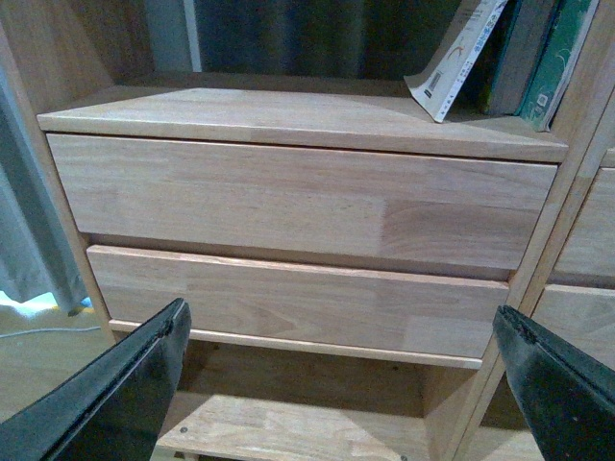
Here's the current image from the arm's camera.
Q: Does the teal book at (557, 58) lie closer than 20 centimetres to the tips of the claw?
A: No.
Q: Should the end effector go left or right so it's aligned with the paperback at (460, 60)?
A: Right.
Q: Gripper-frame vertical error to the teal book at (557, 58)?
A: Up by 3.4 centimetres.
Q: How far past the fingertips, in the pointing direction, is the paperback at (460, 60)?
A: About 36.0 centimetres.
